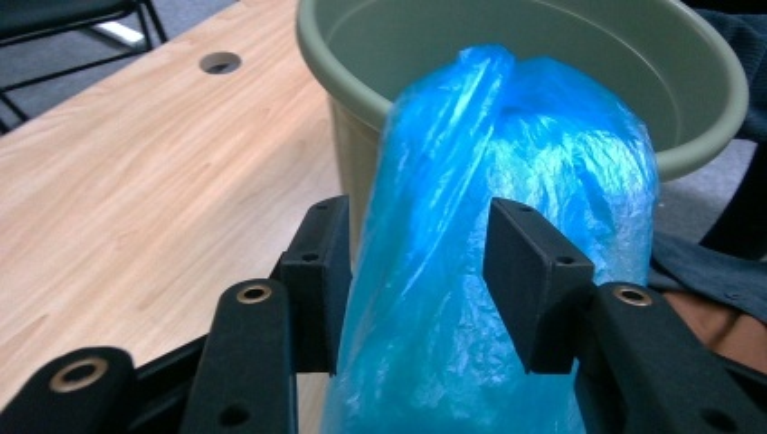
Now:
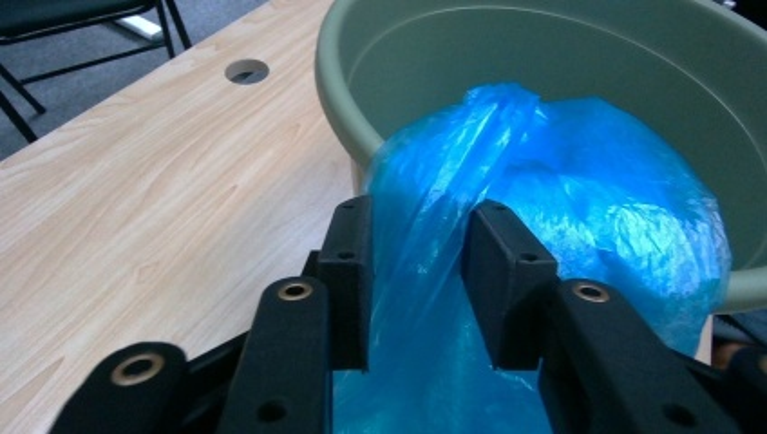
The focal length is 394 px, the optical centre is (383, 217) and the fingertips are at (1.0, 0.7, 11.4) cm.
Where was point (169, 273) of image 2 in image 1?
[146, 240]
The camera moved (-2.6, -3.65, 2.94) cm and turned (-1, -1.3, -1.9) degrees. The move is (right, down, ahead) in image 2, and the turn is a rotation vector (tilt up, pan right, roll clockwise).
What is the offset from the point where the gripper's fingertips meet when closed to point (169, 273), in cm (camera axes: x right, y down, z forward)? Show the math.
Same point in image 1: (146, 240)
Lens distortion: small
With the camera's turn undone = (146, 240) rotated by (1, 1.3, 1.9) degrees = (158, 225)
Disparity in y = 225 − 273 = -48 px
Pixels from centre = 225 − 217 = 8 px
Depth = (focal length × move down − pixels from centre × move ahead) / disparity = (394 × (-3.65) − 8 × 2.94) / (-48) = (-1438.1 − 23.52) / (-48) = -1461.62 / (-48) = 30.5 cm
Right of the camera ≈ -16.8 cm
Down from the camera ≈ 4.4 cm
Offset = (right, down, depth) − fingertips = (-16.8, 4.4, 30.5) − (1.0, 0.7, 11.4) = (-17.8, 3.7, 19.1) cm
Between the fingers? no
